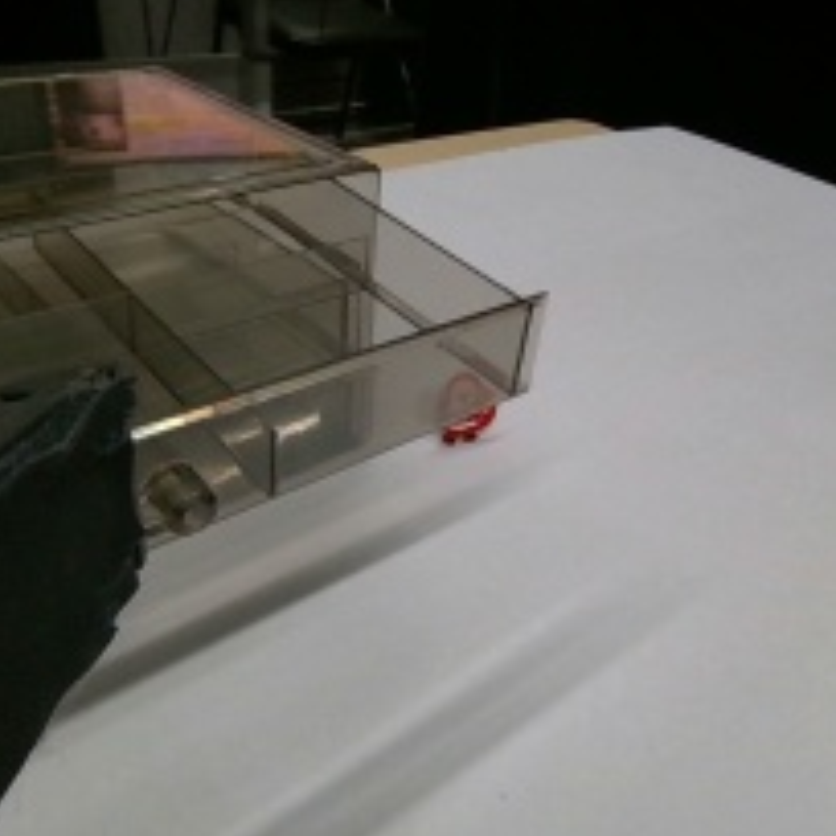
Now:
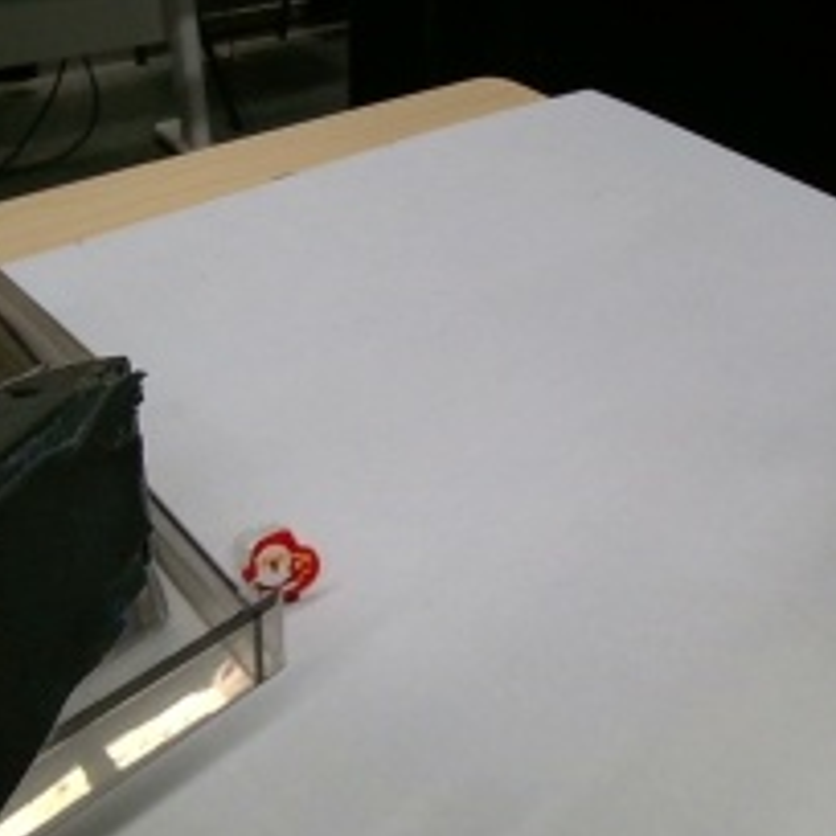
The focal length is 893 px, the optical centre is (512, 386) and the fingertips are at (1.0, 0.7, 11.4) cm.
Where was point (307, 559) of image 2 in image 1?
[484, 409]
